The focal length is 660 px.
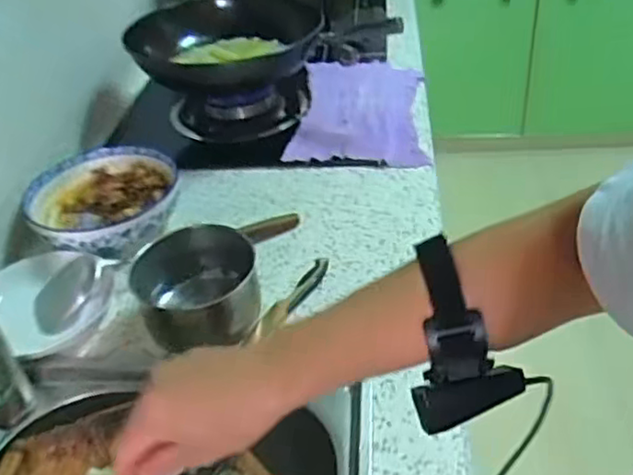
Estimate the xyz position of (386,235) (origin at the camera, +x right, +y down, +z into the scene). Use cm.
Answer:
(9.2, -0.3, 85.1)

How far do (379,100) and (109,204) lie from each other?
1.611ft

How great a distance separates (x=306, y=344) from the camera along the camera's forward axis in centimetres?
41.4

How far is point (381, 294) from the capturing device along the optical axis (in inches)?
16.36

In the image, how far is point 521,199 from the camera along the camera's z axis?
2.200m

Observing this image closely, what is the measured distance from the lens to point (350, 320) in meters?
0.414

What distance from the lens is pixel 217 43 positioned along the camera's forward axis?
1127 millimetres

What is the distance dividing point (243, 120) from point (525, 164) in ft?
4.364

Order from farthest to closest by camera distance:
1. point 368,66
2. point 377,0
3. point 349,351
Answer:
1. point 377,0
2. point 368,66
3. point 349,351

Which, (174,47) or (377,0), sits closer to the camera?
(174,47)

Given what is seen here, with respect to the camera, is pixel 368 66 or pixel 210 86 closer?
pixel 210 86

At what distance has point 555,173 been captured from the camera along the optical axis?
214.9 centimetres

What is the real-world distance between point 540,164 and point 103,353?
1.744 metres

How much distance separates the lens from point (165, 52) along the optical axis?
3.521ft

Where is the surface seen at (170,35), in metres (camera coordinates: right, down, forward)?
(-0.239, -0.333, 1.083)

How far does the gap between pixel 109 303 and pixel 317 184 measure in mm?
334

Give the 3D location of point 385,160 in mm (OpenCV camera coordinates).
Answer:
(102, -115, 969)

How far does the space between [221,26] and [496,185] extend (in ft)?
4.281

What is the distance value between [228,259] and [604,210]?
536 mm

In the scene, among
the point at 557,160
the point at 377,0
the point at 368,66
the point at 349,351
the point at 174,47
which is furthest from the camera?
the point at 557,160

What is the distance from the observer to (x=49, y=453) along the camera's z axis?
0.678 meters

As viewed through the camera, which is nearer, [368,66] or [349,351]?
[349,351]

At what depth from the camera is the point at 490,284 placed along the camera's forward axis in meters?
0.409
